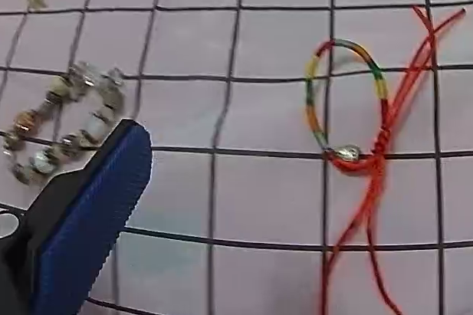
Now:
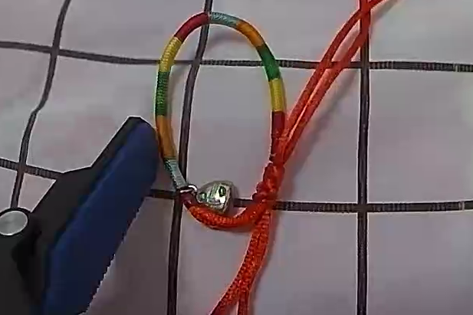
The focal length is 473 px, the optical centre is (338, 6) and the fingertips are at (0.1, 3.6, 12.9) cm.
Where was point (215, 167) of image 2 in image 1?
[346, 136]
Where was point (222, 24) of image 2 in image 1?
[342, 46]
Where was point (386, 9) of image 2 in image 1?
[445, 33]
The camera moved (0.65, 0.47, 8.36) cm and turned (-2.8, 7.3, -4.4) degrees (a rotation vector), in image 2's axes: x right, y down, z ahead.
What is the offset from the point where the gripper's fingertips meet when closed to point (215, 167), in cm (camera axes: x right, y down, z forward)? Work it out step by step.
Same point in image 1: (346, 136)
Lens distortion: too large to triangulate
Depth ~ 11.3 cm
Right of the camera ~ -3.1 cm
Down from the camera ~ 4.1 cm
From the fingertips = (right, down, depth) - fingertips = (-3.1, 4.1, 11.3) - (0.1, 3.6, 12.9) = (-3.2, 0.5, -1.6) cm
Would the fingertips close on that exact spot? maybe
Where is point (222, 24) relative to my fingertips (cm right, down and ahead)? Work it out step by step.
Same point in image 1: (342, 46)
Lens distortion: small
Corrected for the turn = (342, 46) rotated by (2.8, -7.3, 4.4) degrees = (279, 21)
Shift in x = 279 - 222 = 57 px
Pixels from centre = 279 - 338 = -59 px
Depth = (focal length * move right - pixels from centre * move ahead) / shift = (473 * 0.65 - (-59) * 8.36) / 57 = (307.45 - (-493.24)) / 57 = 800.69 / 57 = 14.0 cm
Right of the camera = (x - centre x) * depth / focal length = (222 - 338) * 14.0 / 473 = -3.4 cm
Down from the camera = (y - centre y) * depth / focal length = (24 - 6) * 14.0 / 473 = 0.5 cm
From the fingertips = (right, down, depth) - fingertips = (-3.4, 0.5, 14.0) - (0.1, 3.6, 12.9) = (-3.5, -3.1, 1.1) cm
Would the fingertips close on that exact spot? no
